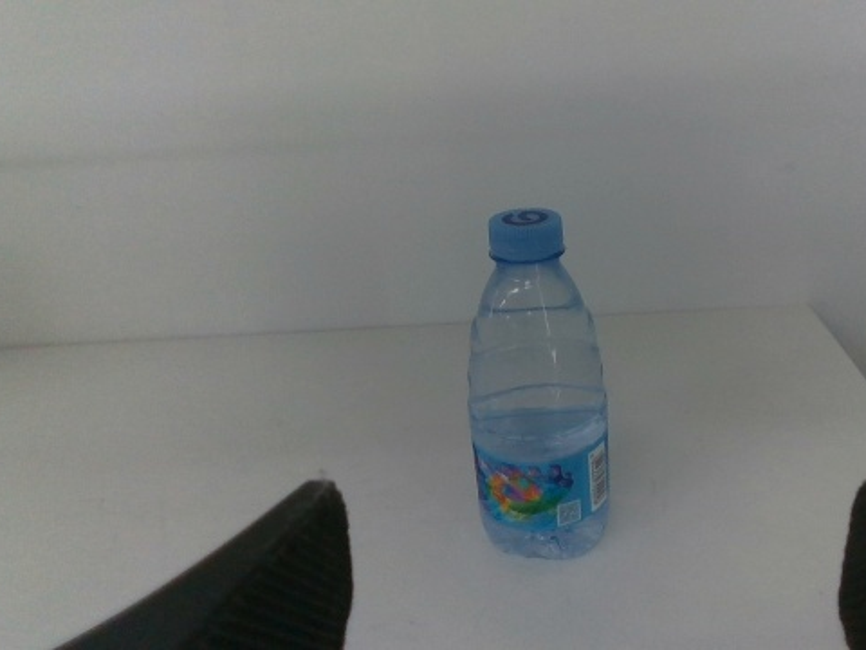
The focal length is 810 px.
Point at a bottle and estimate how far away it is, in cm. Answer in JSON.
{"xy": [536, 360], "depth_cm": 35.7}
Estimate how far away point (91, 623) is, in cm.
36.8
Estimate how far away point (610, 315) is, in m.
0.669
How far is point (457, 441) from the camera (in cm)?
50.4
